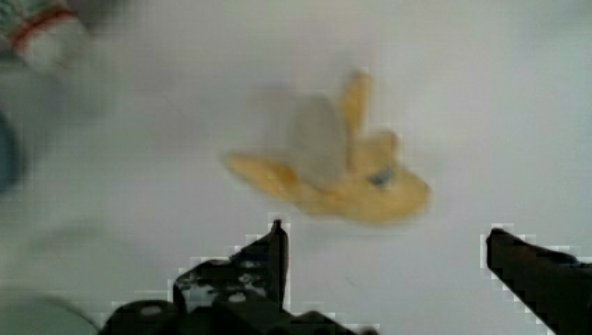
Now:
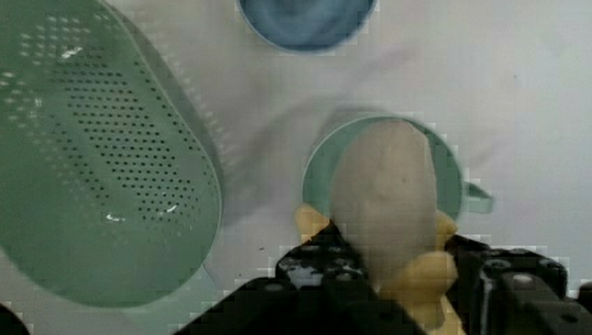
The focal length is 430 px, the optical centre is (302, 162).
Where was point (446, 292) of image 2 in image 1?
on the gripper
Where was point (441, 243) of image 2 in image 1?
on the gripper
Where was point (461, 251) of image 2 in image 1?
on the gripper
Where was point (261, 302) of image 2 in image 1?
on the gripper
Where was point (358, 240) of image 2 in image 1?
moved
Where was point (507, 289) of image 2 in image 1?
on the gripper
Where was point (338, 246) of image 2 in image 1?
on the gripper
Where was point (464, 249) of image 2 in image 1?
on the gripper
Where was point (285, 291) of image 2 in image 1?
on the gripper
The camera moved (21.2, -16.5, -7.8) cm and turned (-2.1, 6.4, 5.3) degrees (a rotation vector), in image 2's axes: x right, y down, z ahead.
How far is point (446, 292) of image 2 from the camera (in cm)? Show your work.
Same point in image 1: it moves with the camera, so can't triangulate
Depth by eye ≈ 14.3 cm
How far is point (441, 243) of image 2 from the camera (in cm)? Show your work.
Same point in image 1: it moves with the camera, so can't triangulate
Depth by eye ≈ 15.6 cm
